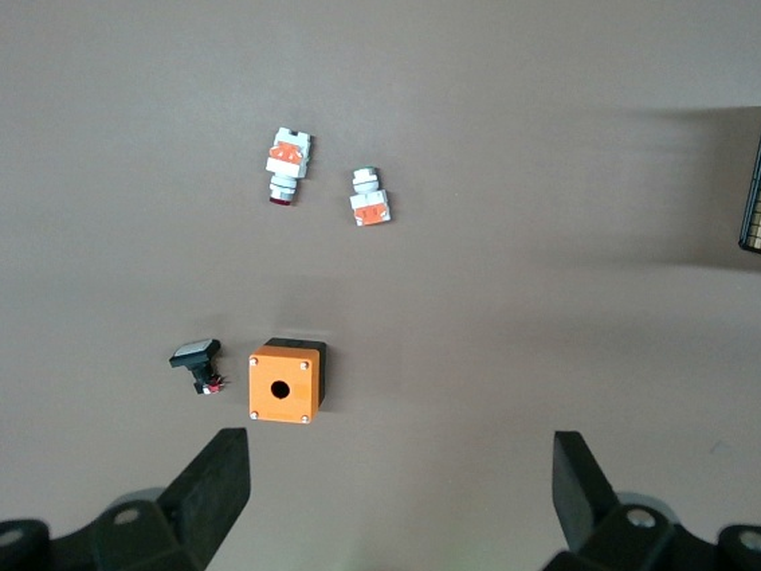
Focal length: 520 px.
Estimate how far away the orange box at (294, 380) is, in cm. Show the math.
Physical size: about 8.4 cm
Opposite edges: (249, 379), (324, 382)
Apparent size = sqrt((324 - 249)^2 + (382 - 379)^2) = 75 px
Distance = focal length * physical size / apparent size = 520 * 8.4 / 75 = 58.2 cm
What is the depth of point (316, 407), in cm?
60.2
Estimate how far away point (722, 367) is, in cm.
60.9
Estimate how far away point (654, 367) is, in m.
0.613
